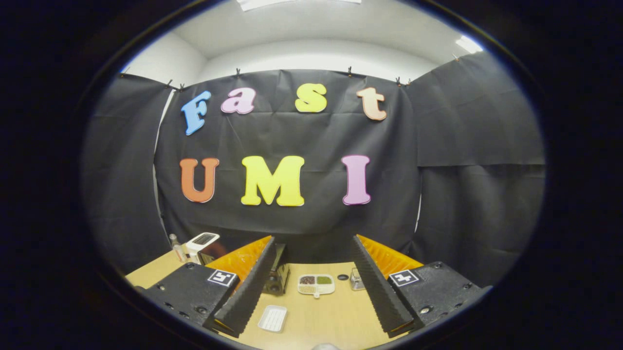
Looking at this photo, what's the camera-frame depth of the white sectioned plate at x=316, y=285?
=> Roughly 20.5 in.
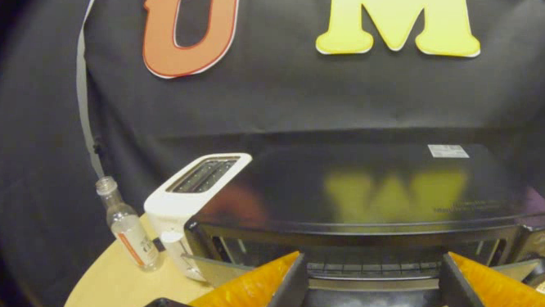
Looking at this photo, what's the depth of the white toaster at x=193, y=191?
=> Roughly 13.9 in.
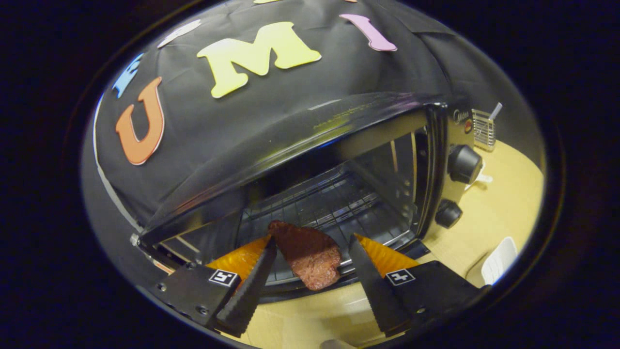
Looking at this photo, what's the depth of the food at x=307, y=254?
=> Roughly 5.7 in.
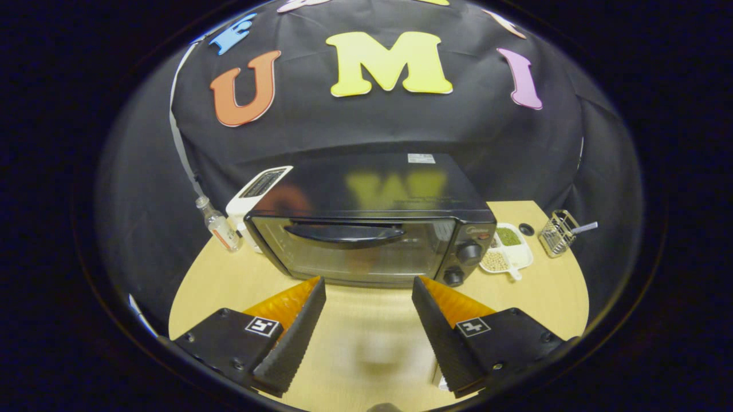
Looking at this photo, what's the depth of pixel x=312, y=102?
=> Roughly 17.1 in.
